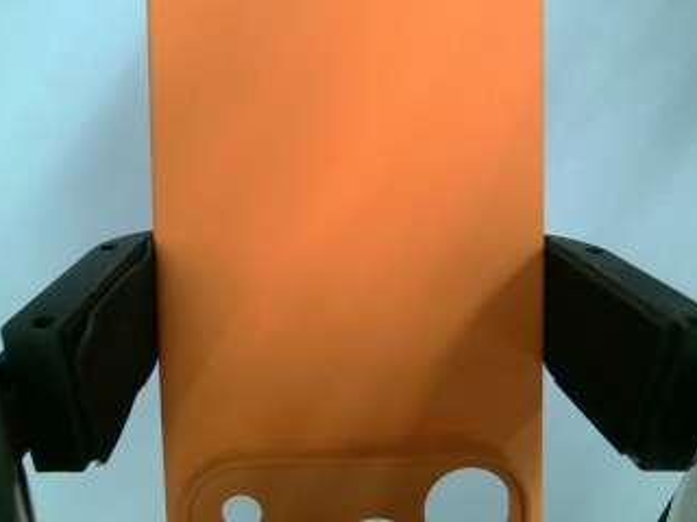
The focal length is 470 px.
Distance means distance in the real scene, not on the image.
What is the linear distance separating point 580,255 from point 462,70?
38mm

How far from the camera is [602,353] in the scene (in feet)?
0.246

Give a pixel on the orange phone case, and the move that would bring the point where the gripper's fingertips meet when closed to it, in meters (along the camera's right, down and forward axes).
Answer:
(345,238), offset (-0.003, -0.006, -0.028)

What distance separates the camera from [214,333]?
83 mm

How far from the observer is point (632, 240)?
0.202 metres

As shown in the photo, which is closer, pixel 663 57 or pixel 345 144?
pixel 345 144

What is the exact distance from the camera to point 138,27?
0.176 meters

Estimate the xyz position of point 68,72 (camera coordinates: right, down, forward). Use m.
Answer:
(-0.107, -0.072, 0.173)

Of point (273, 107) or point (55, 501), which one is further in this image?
point (55, 501)

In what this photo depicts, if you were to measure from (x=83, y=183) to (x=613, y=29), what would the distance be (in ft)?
0.724

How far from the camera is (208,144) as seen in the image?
81 millimetres

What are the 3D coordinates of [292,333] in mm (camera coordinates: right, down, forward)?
(-10, 13, 84)

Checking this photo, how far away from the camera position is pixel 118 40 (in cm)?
17.5

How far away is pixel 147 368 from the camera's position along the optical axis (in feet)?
0.266

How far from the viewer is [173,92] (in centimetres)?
8.0

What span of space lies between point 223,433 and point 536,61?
0.285 ft

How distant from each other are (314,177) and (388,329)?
3.0cm

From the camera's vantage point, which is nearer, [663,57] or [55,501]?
[55,501]
